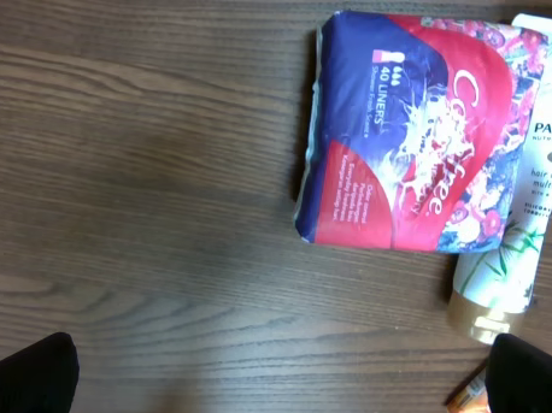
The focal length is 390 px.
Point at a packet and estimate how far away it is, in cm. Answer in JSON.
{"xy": [427, 83], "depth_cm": 20.8}
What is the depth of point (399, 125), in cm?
21.4
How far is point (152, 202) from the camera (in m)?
0.279
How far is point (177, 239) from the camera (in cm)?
28.7
